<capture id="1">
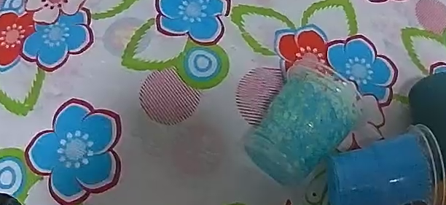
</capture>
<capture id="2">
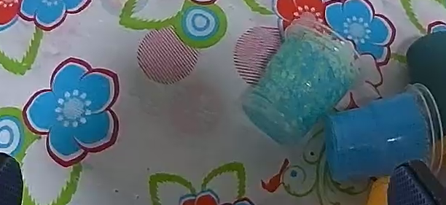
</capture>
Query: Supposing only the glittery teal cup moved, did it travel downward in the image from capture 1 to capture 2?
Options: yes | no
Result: no
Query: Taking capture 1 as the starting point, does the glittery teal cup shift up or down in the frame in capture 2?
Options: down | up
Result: up
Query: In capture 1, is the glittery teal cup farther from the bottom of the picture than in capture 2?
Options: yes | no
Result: no
